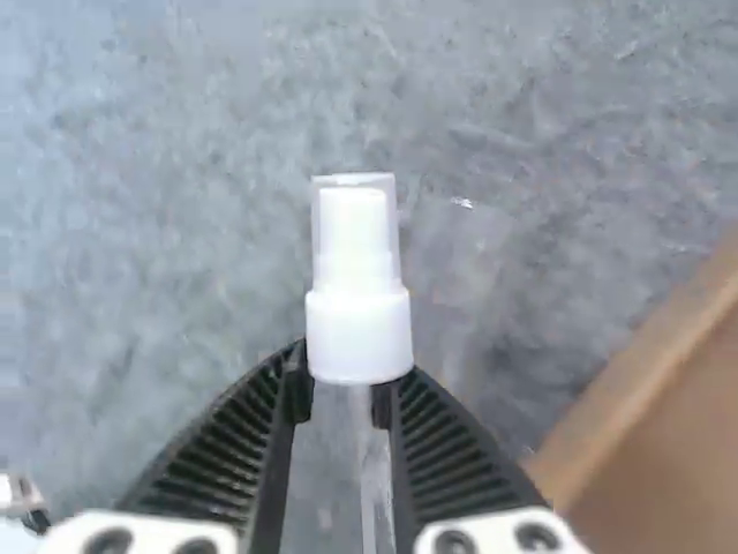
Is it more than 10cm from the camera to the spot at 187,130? Yep.
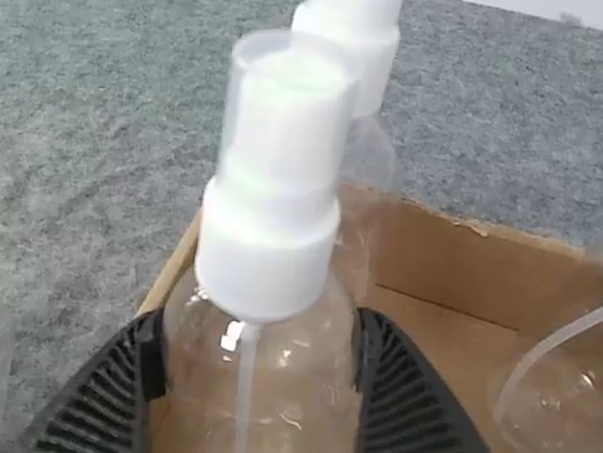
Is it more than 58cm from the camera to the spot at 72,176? Nope.
